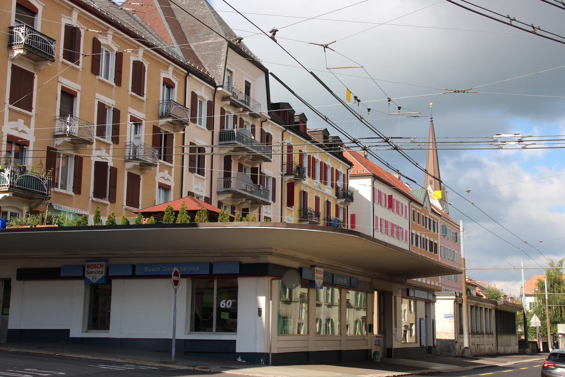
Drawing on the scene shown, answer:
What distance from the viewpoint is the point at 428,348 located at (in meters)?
38.6

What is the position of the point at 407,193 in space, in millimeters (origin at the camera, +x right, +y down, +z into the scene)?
(14569, 622, 71196)

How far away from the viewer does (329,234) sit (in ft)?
59.7

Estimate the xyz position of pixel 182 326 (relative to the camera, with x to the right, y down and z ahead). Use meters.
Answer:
(-3.42, 4.71, 21.09)

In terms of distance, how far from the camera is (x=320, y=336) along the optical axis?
24.2m

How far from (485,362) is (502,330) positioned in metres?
24.7

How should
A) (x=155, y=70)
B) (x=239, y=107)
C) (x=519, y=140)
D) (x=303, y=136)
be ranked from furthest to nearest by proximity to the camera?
(x=303, y=136)
(x=239, y=107)
(x=155, y=70)
(x=519, y=140)

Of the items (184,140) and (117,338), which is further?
(184,140)

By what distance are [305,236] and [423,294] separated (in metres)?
21.2

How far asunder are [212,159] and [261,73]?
823 cm

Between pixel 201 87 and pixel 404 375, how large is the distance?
72.1ft

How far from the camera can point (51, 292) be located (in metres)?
22.8

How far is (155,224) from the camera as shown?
17.5 meters

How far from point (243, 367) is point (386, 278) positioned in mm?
14179

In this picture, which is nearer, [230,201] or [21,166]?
[21,166]

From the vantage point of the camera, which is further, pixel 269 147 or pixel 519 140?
pixel 269 147

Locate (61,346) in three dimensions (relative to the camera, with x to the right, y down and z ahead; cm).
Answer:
(-765, 545, 2125)

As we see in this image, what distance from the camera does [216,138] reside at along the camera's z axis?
3873cm

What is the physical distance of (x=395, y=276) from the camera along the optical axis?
32.4m

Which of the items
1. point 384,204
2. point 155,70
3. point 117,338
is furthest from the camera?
point 384,204

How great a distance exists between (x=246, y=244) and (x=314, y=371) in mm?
4523

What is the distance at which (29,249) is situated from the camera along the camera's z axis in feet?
74.0

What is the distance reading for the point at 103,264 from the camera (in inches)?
866
